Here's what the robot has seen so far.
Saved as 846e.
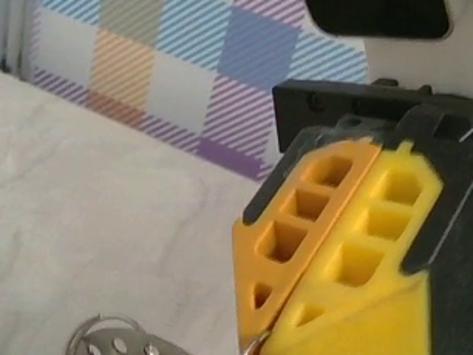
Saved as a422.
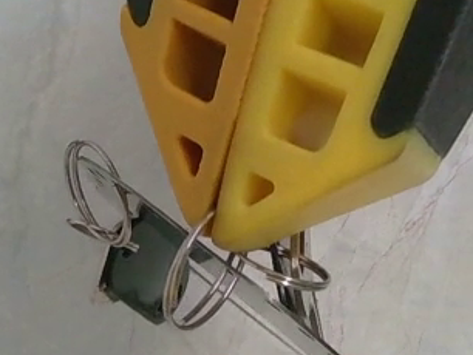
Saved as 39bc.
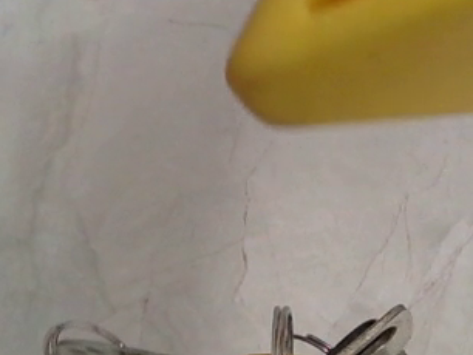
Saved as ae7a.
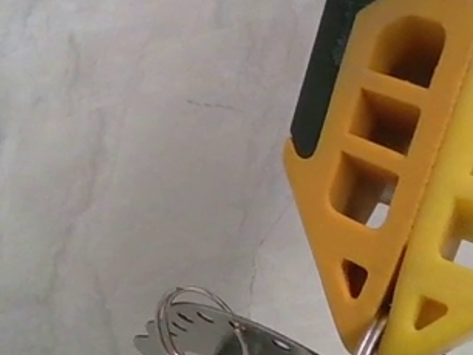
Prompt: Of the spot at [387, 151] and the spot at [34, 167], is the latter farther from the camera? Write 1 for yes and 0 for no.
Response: 1

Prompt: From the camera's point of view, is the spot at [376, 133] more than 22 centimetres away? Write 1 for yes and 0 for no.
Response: 0

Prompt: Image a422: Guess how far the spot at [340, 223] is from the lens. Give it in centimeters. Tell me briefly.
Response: Depth: 29.9 centimetres.

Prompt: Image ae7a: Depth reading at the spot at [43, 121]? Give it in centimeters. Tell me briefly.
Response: About 45.5 centimetres.

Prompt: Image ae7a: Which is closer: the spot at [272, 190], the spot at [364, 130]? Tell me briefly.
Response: The spot at [364, 130], by the look of it.

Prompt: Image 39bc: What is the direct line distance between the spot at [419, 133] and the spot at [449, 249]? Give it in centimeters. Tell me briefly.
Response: Close to 6.9 centimetres.

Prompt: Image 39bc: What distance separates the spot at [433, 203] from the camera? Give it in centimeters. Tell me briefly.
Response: It's 30.6 centimetres away.

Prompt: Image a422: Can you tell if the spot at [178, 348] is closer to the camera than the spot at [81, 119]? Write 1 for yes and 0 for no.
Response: 1

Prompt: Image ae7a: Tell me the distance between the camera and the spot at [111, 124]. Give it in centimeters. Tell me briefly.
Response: About 44.3 centimetres from the camera.

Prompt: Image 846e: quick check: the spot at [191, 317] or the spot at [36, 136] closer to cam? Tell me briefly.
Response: The spot at [191, 317] is closer to the camera.

